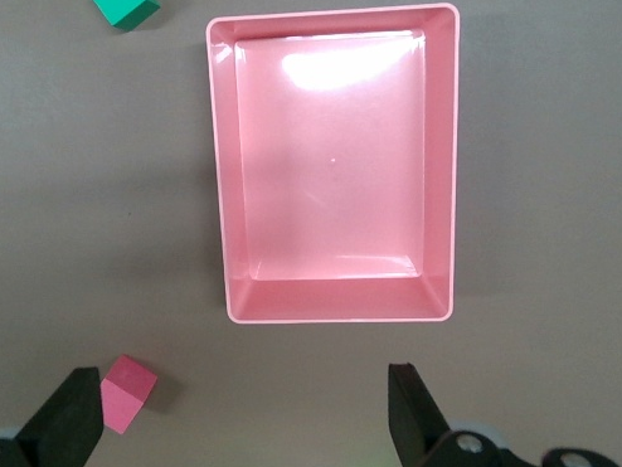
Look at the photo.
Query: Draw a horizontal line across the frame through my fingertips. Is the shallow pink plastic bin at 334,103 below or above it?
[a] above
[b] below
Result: a
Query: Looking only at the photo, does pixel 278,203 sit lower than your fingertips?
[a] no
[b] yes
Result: a
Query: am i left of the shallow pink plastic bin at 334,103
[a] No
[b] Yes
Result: b
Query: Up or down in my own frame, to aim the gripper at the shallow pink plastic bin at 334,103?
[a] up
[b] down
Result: a
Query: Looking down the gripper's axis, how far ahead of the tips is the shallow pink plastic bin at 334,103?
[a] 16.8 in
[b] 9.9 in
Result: a
